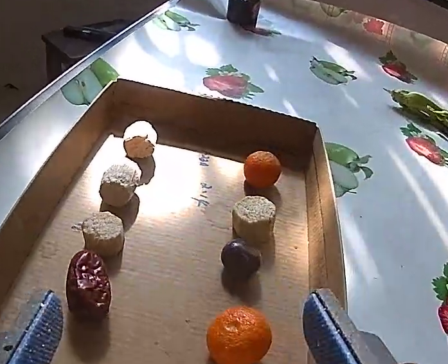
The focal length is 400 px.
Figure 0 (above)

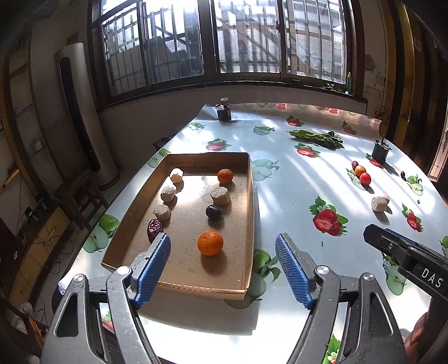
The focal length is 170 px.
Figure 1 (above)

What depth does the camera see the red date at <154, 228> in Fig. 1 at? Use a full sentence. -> Along the camera's viewing axis, the red date at <154, 228> in Fig. 1 is 243 millimeters out.
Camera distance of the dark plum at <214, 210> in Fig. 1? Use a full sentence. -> The image puts the dark plum at <214, 210> in Fig. 1 at a depth of 270 millimeters.
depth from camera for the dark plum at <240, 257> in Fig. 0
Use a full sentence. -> The z-distance from the camera to the dark plum at <240, 257> in Fig. 0 is 250 millimeters.
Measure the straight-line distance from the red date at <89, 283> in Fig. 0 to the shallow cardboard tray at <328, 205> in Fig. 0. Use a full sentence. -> The estimated distance from the shallow cardboard tray at <328, 205> in Fig. 0 to the red date at <89, 283> in Fig. 0 is 179 millimeters.
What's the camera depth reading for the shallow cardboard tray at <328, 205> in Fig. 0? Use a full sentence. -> Seen from the camera, the shallow cardboard tray at <328, 205> in Fig. 0 lies at a depth of 290 millimeters.
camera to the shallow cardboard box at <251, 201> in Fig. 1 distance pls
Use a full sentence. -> The z-distance from the camera to the shallow cardboard box at <251, 201> in Fig. 1 is 271 millimeters.
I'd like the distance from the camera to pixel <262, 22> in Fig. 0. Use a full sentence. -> The range from the camera to pixel <262, 22> in Fig. 0 is 692 millimeters.
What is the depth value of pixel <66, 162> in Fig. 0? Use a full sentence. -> From the lens, pixel <66, 162> in Fig. 0 is about 287 millimeters away.
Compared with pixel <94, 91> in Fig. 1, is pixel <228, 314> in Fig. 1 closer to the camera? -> yes
